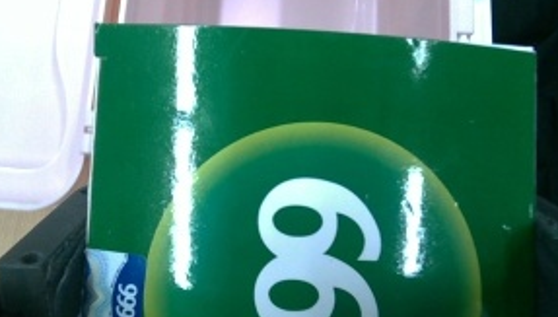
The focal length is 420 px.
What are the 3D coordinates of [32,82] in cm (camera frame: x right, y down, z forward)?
(-13.8, -4.3, 22.7)

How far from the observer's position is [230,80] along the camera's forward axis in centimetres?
7.4

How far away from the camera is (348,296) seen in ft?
0.24

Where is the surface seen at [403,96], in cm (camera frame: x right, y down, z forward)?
(2.2, -1.1, 7.6)

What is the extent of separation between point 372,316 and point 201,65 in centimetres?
5.3

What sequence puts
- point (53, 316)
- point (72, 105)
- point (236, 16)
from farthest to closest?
point (236, 16)
point (72, 105)
point (53, 316)

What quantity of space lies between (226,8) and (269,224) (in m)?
0.29

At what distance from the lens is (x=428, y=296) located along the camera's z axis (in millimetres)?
74

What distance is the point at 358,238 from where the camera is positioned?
0.240 ft

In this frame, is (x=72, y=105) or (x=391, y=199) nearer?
(x=391, y=199)

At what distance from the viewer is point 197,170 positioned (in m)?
0.07

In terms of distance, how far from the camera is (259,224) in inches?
2.85

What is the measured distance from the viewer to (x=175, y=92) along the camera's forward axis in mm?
73

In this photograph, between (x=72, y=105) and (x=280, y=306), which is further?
(x=72, y=105)

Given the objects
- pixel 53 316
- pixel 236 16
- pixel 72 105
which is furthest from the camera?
pixel 236 16

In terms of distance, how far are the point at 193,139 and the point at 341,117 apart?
0.085 ft

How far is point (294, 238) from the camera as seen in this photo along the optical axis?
2.85 inches

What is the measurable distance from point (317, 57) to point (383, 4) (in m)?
0.28

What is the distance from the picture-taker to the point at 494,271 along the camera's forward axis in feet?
0.25

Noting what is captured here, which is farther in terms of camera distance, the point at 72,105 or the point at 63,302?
the point at 72,105

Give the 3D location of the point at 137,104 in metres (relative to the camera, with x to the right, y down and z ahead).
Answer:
(-0.025, -0.010, 0.073)
